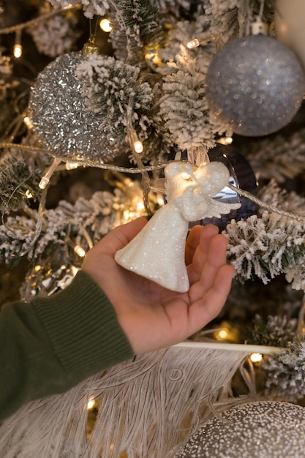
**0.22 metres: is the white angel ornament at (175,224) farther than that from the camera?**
yes

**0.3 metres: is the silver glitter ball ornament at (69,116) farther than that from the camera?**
yes

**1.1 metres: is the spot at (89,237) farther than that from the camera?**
no

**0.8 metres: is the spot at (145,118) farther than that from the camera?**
no

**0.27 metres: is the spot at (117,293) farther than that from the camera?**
yes

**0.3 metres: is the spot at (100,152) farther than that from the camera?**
yes

